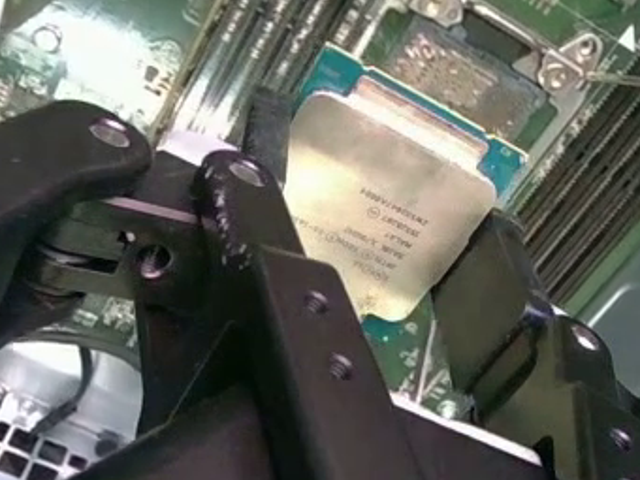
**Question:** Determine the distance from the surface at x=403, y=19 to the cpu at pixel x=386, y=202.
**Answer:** 108 millimetres

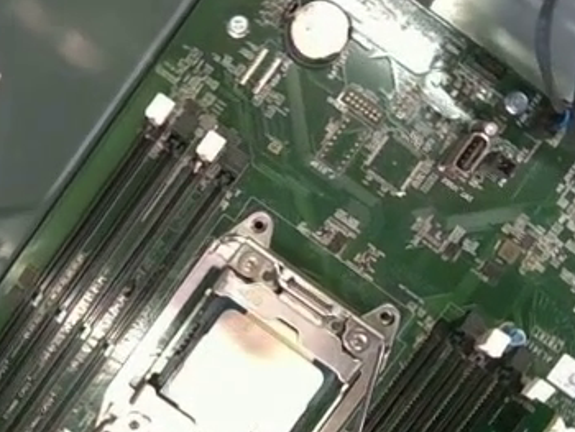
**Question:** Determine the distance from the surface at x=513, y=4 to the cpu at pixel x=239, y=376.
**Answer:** 172 millimetres

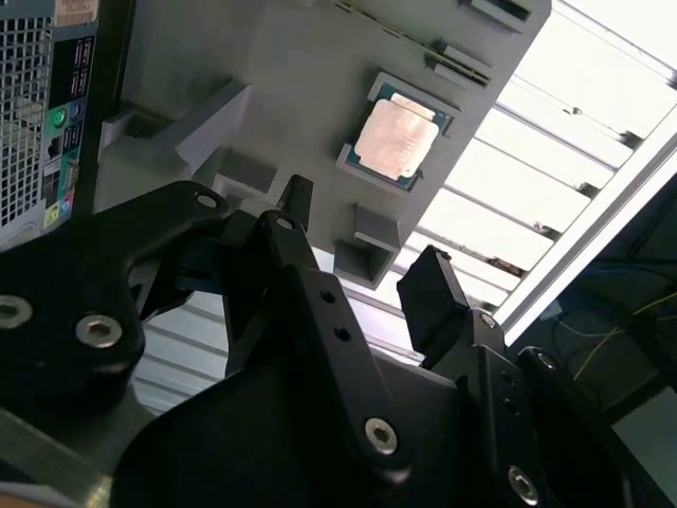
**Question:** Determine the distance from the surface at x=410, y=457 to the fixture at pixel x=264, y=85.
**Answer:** 246 millimetres

